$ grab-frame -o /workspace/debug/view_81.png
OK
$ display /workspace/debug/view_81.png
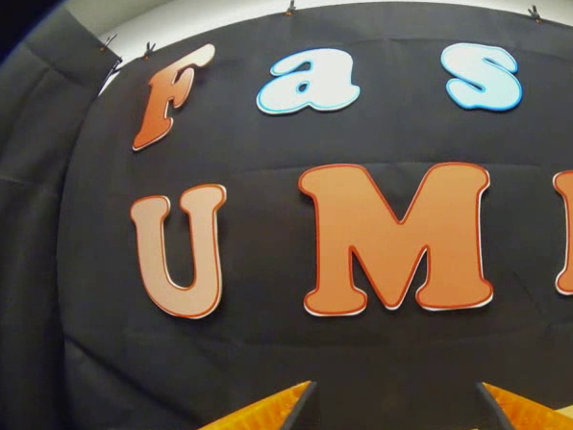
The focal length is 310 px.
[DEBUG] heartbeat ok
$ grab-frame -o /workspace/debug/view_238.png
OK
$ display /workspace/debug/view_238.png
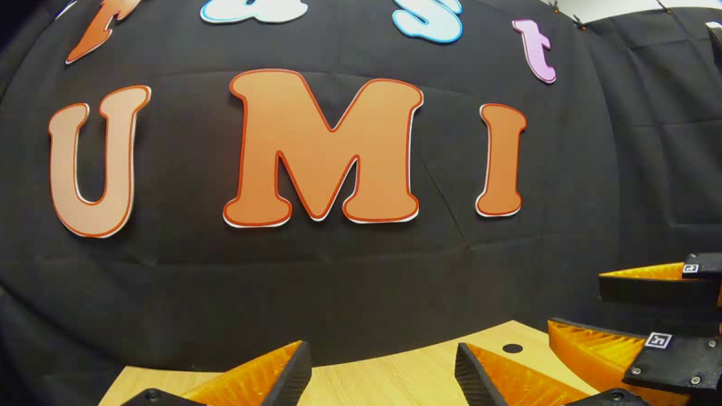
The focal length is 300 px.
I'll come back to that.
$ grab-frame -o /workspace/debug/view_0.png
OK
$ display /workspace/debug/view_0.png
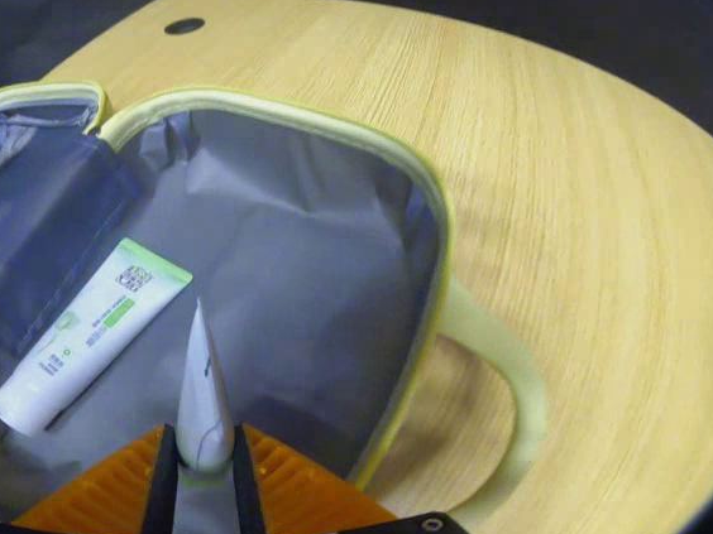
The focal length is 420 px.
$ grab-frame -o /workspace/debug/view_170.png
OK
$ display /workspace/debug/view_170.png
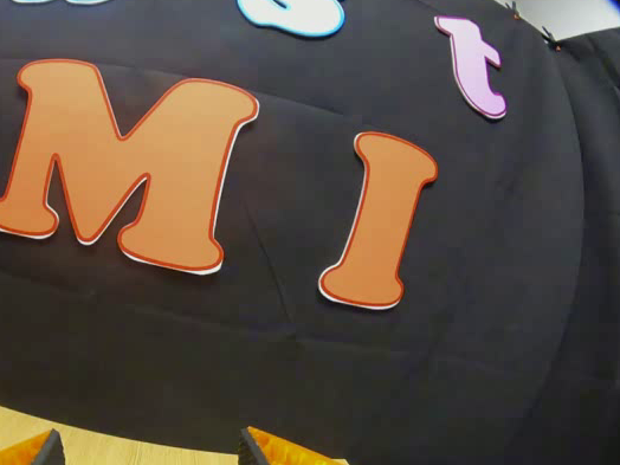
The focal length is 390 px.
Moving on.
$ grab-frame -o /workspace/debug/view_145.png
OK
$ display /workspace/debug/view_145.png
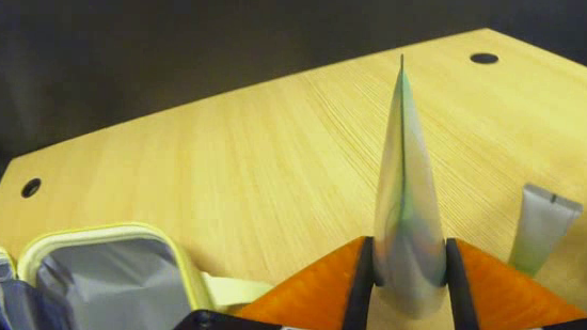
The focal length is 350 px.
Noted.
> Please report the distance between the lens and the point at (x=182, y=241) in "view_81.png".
25.1 inches.
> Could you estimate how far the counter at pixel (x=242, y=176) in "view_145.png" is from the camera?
Approximately 16.2 inches.
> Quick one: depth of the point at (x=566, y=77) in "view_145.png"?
That's 16.0 inches.
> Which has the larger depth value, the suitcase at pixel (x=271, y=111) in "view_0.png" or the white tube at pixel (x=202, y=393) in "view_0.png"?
It's the suitcase.
